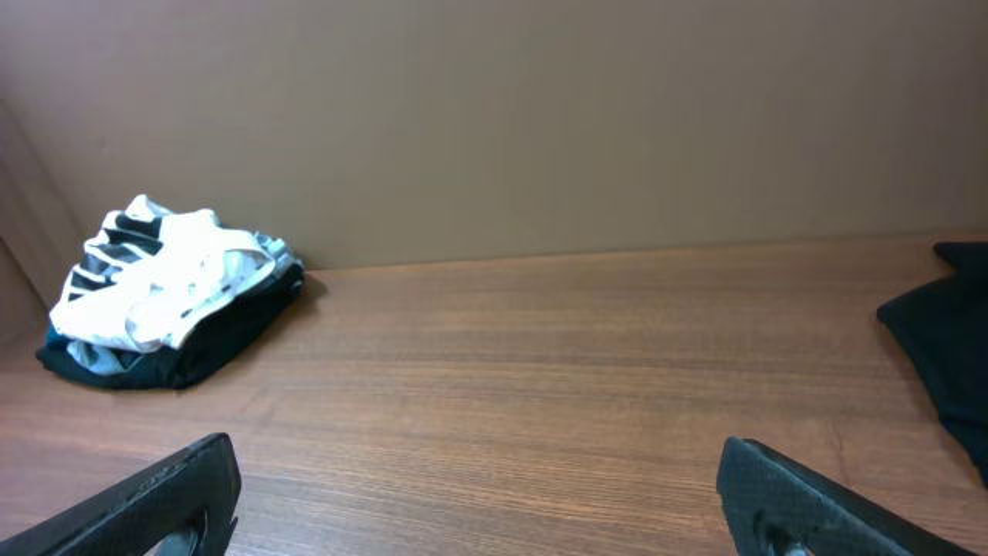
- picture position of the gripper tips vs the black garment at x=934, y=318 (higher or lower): lower
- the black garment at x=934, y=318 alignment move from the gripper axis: right: 13.3 in and down: 4.5 in
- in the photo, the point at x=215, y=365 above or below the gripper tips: above
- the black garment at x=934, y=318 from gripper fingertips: 17.4 in
